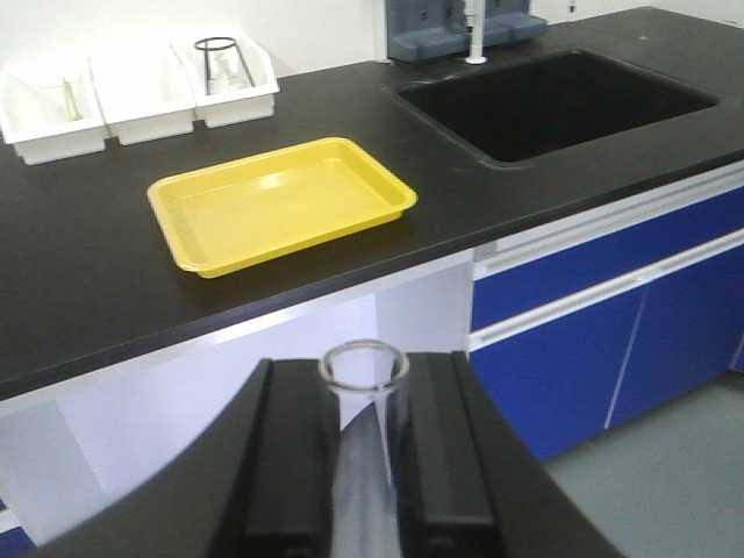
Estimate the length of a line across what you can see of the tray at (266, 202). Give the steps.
Physical size ≈ 32.9 cm
Edges: (165, 235), (381, 166)
Size in the image = sqrt((381 - 165)^2 + (235 - 166)^2) = 227 px
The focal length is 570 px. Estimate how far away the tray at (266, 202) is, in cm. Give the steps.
Depth = focal length * physical size / size in the image = 570 * 32.9 / 227 = 82.6 cm
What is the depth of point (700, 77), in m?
1.180
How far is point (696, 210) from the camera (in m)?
1.006
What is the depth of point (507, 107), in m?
1.363
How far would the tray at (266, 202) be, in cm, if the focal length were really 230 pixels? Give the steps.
Depth = focal length * physical size / size in the image = 230 * 32.9 / 227 = 33.3 cm
